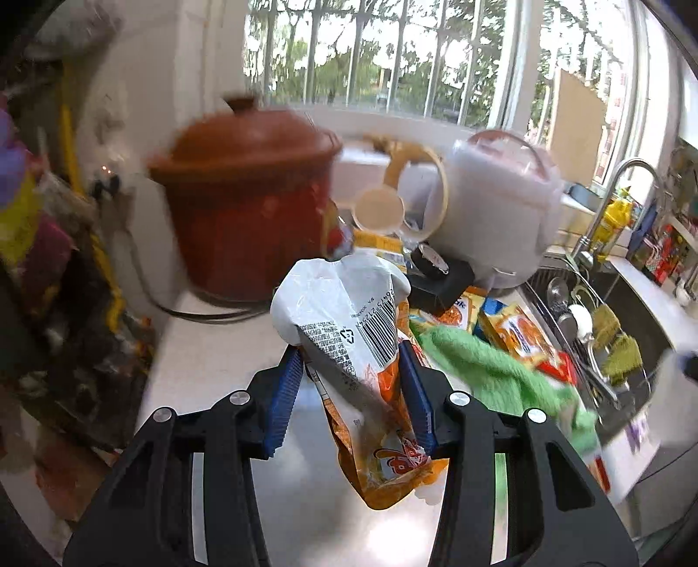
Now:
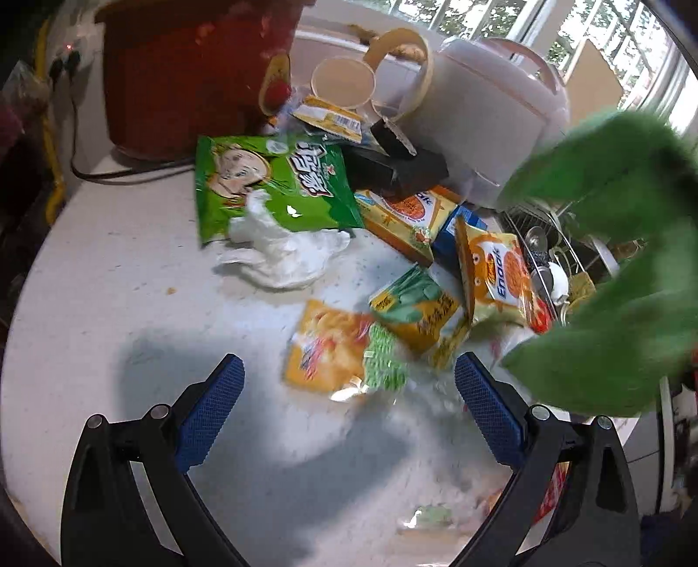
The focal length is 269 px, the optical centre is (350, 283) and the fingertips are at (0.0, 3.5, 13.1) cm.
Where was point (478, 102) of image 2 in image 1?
[489, 214]
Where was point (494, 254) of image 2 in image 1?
[512, 327]
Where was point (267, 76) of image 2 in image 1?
[324, 229]
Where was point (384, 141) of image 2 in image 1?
[424, 269]
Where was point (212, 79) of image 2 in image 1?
[282, 241]
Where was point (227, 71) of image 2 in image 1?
[293, 233]
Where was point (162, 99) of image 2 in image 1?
[239, 259]
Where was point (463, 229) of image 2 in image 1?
[487, 322]
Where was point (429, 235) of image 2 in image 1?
[467, 334]
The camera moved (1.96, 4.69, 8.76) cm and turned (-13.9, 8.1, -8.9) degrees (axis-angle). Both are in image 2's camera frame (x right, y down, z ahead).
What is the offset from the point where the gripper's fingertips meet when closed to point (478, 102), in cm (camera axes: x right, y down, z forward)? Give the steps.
Match in image 1: (489, 214)
Lens distortion: too large to triangulate
Depth ≈ 20.1 cm
Right of the camera ≈ 12.8 cm
Down from the camera ≈ -18.1 cm
Offset = (right, down, depth) − fingertips = (12.8, -18.1, 20.1) − (0.0, 3.5, 13.1) = (12.8, -21.6, 7.0) cm
Between the fingers? no
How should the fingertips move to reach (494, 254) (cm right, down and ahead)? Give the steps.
Match in image 1: (512, 327)
Lens distortion: too large to triangulate
Depth ≈ 20.6 cm
Right of the camera ≈ 12.3 cm
Down from the camera ≈ -2.5 cm
Offset = (right, down, depth) − fingertips = (12.3, -2.5, 20.6) − (0.0, 3.5, 13.1) = (12.3, -6.0, 7.5) cm
Between the fingers? no
